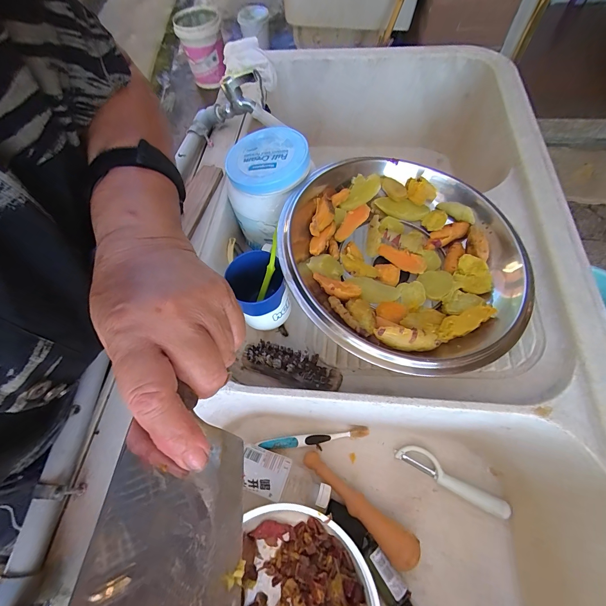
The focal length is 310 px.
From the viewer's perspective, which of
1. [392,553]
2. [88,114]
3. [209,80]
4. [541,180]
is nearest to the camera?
[88,114]

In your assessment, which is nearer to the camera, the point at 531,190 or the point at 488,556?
the point at 488,556

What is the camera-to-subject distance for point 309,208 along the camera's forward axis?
433 mm

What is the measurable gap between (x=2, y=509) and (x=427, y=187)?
666 millimetres

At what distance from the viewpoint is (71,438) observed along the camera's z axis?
315 mm

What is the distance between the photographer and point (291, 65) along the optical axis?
0.686 m

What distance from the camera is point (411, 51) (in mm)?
647

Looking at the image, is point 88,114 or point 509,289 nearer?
point 88,114

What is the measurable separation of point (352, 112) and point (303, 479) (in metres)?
0.808

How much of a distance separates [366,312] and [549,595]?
40.5 cm

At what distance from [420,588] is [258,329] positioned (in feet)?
1.382

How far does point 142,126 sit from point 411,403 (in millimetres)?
388

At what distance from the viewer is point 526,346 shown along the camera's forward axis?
1.224 feet

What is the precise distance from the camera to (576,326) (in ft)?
1.188

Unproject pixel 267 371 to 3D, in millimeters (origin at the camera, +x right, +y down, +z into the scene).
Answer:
(-52, 100, 448)

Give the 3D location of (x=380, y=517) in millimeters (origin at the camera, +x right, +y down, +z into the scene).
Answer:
(110, 302, 431)

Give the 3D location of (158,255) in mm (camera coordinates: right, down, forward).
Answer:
(-87, -29, 186)

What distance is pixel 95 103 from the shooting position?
0.228 meters

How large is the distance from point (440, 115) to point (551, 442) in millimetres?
713

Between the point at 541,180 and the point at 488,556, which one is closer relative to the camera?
the point at 488,556

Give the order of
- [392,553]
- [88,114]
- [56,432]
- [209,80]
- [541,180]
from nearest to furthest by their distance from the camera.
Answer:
[88,114]
[56,432]
[392,553]
[541,180]
[209,80]

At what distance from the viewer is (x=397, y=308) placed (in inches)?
14.98

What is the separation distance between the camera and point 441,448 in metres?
0.480
